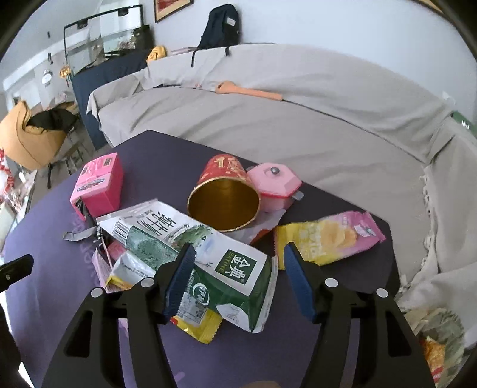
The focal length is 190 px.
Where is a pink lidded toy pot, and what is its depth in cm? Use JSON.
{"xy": [277, 185], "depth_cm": 21.0}
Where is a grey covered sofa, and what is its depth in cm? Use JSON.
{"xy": [268, 119], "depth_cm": 51.8}
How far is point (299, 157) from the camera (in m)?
0.373
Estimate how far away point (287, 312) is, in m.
0.138
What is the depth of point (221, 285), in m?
0.112
